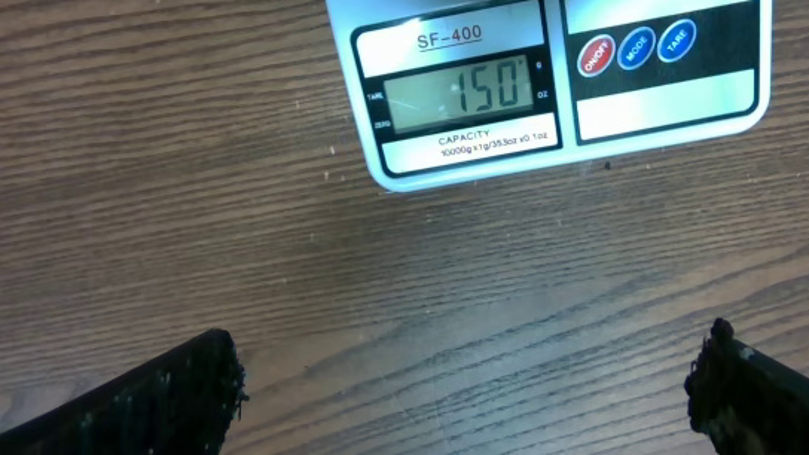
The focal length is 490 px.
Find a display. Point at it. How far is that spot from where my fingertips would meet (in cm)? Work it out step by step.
Where the fingertips would meet: at (472, 359), depth ≈ 9.5 cm
Display: at (463, 92), depth ≈ 17.5 cm
Ahead = object depth - fingertip depth = 17.5 - 9.5 = 8.0 cm
Right of the fingertips ≈ -0.4 cm
Down from the fingertips ≈ -6.9 cm
Distance = √(ahead² + right² + down²) = √(8.0² + (-0.4)² + (-6.9)²) = 10.6 cm
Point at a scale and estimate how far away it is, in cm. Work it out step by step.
Pixel: (549, 46)
Edge pixels: (339, 55), (769, 55)
Span in pixels = 769 - 339 = 430 px
Real span ≈ 15.4 cm
Distance from the camera = focal length · real span / span in pixels = 490 · 15.4 / 430 = 17.5 cm
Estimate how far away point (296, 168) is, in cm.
20.0
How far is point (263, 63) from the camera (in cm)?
19.1
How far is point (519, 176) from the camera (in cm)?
20.0
